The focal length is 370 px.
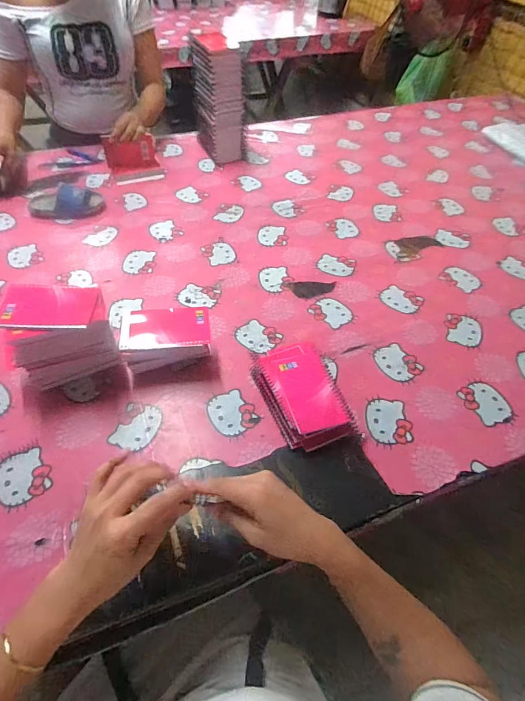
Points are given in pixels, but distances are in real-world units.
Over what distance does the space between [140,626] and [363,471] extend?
0.36 meters

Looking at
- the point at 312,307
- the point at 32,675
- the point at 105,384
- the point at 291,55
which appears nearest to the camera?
the point at 32,675

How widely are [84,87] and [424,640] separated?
1.39 m

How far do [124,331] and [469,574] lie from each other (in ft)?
5.90

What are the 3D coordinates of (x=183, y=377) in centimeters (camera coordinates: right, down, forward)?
(-14.0, 4.8, 63.5)

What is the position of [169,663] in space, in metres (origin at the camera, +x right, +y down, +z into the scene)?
(-0.148, 0.494, 0.570)

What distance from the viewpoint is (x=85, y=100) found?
1.03 metres

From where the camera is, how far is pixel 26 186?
37.59 inches

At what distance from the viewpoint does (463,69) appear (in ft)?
5.78

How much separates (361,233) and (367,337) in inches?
13.20

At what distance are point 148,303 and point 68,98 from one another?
778mm

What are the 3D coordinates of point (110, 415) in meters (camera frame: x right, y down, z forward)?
(-0.249, 0.106, 0.582)

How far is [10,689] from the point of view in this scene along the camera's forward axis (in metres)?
0.30

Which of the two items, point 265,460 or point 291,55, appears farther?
point 291,55

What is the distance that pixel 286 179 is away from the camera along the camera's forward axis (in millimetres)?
1063

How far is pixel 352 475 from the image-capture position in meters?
0.56

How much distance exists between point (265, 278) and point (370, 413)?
361mm

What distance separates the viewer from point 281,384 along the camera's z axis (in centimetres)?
58.2

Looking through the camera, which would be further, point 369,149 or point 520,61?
point 520,61

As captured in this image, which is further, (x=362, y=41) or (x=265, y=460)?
(x=362, y=41)

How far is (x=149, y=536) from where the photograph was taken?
344mm

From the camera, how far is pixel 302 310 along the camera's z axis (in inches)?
29.53

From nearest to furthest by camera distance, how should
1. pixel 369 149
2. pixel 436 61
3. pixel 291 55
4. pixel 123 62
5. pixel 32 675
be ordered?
pixel 32 675 < pixel 123 62 < pixel 369 149 < pixel 436 61 < pixel 291 55
